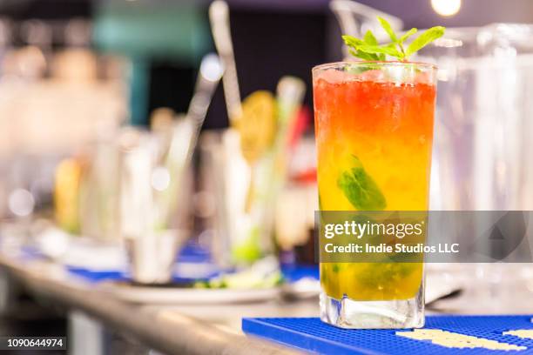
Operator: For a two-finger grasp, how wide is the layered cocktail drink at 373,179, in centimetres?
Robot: approximately 6.4cm
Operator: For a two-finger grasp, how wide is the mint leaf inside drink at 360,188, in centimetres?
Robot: approximately 1.9cm
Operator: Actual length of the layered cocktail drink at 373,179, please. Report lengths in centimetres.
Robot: approximately 15.4cm
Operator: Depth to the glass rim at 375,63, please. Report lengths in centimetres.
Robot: approximately 74.6cm
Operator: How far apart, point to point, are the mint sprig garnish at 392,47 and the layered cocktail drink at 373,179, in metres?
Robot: approximately 0.083m
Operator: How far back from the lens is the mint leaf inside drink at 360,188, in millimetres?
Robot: approximately 744mm
